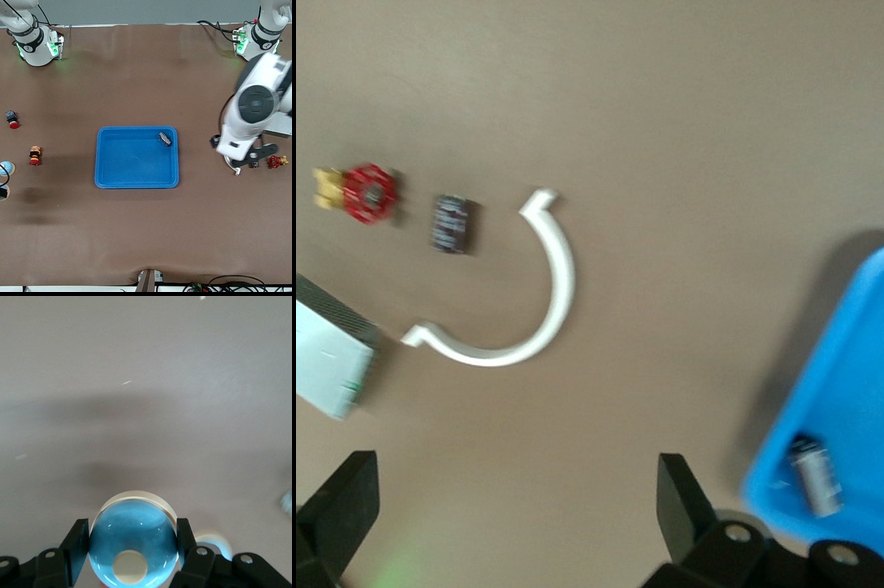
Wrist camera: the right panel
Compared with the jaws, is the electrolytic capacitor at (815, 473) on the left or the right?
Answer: The answer is right.
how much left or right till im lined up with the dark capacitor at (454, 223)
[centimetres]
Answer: Around 6.9 cm left.
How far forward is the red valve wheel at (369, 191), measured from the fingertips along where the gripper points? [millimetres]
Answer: 257 mm more.
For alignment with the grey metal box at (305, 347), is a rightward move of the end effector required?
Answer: no
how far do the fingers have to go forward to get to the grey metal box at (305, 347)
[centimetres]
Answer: It's 30.2 cm.
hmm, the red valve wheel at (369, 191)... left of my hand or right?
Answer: Left for the red valve wheel at (369, 191).
